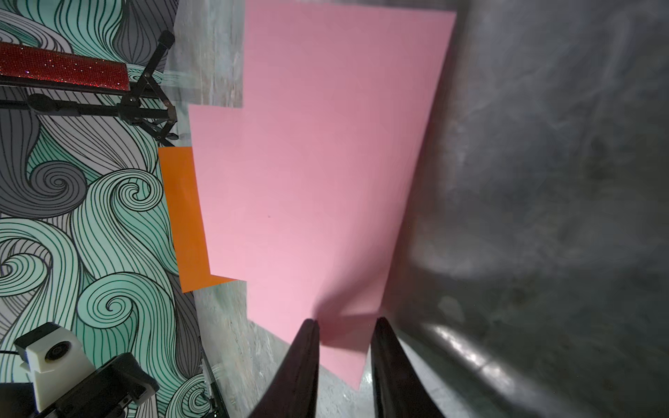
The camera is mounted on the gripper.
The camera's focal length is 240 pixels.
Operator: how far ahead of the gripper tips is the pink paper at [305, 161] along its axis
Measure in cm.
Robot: 3.0 centimetres more.
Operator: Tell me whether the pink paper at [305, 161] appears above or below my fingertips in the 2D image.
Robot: The pink paper at [305, 161] appears above the fingertips in the 2D image.
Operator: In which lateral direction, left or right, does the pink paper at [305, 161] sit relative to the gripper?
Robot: Easy: left.
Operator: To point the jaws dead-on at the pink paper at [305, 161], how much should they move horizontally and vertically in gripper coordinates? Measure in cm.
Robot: Move 1.5 centimetres to the left and 6.0 centimetres up.
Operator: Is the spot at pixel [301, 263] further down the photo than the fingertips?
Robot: No.
